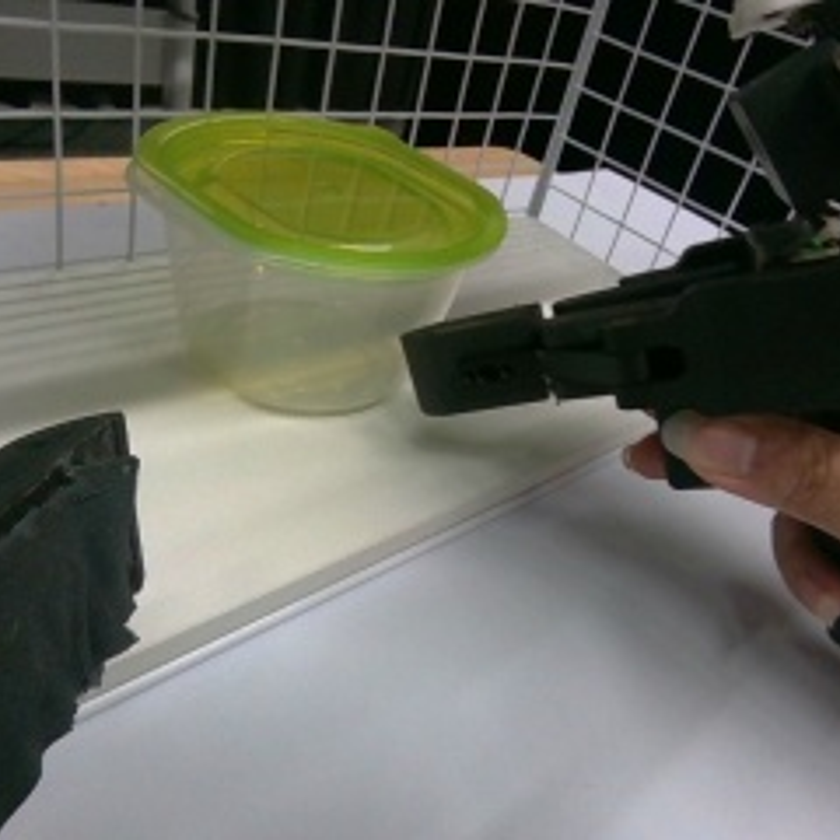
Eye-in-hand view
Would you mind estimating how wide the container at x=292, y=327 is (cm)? 9.4 centimetres
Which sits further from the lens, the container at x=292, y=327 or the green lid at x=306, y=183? The green lid
